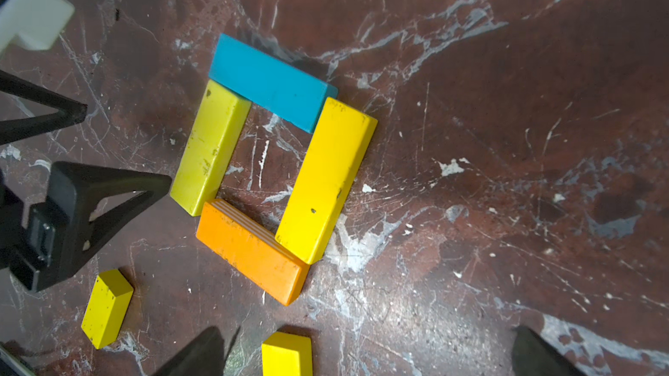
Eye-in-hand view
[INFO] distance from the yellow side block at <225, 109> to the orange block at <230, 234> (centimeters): 7.9
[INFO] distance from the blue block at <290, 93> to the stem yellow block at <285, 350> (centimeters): 15.2
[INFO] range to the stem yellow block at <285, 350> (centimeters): 18.6
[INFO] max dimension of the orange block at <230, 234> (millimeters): 89
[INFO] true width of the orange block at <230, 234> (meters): 0.032
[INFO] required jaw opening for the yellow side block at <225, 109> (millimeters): 33
